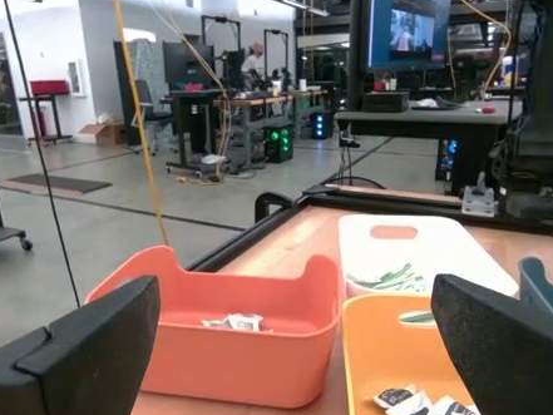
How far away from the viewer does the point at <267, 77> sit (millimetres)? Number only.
4387

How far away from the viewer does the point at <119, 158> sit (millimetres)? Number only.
4348

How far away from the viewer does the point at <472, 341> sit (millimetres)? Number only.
91

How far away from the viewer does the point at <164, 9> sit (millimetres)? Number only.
4382

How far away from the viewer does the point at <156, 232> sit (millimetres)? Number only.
2521

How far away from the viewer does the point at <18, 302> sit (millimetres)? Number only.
1802

